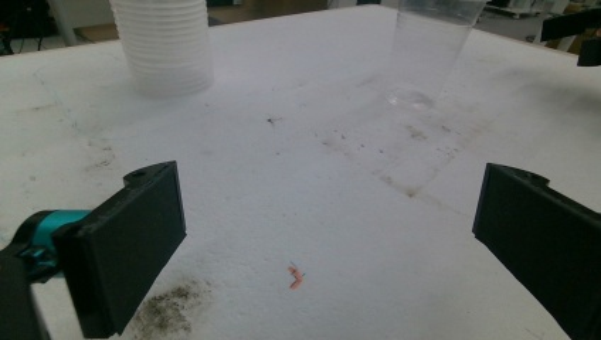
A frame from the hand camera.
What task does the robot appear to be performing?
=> The robot appears to be handling or stacking clear plastic cups on a table.
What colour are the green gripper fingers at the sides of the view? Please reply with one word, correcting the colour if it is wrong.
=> Black
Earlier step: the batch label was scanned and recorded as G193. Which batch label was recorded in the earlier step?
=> Batch label G193
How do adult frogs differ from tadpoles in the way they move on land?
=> Adult frogs have legs with which they can hop on land, whereas young tadpoles have no legs and swim in water.
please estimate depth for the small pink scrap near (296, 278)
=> about 14 cm
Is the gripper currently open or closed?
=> The gripper is open.
